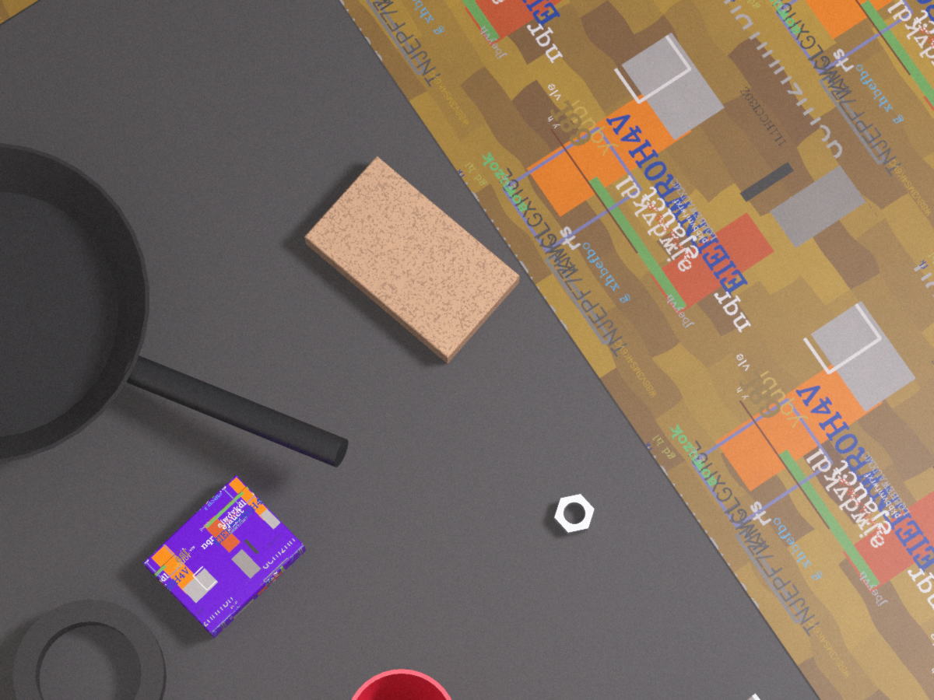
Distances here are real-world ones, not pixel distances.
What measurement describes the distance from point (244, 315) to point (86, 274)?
0.121 metres

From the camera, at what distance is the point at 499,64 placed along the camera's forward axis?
3091mm

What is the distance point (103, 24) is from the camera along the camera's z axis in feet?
8.013

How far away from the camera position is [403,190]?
7.854 ft

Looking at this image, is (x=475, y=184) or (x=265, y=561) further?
(x=475, y=184)

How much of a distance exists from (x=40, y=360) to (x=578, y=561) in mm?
424

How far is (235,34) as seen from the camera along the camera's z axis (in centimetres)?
244.2

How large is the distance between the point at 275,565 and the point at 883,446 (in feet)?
2.846

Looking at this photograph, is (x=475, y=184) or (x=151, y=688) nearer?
(x=151, y=688)

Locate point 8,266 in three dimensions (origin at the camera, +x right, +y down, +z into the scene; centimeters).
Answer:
(-34.0, -6.2, 240.1)

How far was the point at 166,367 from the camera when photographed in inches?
92.41

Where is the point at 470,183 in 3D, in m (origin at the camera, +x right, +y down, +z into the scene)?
(0.003, -0.158, 3.068)

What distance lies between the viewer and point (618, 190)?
306.8cm

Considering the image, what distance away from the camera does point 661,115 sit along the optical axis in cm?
308.2

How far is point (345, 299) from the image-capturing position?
240.3cm

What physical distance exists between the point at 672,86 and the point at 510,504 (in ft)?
2.686

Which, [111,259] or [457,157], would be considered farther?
[457,157]
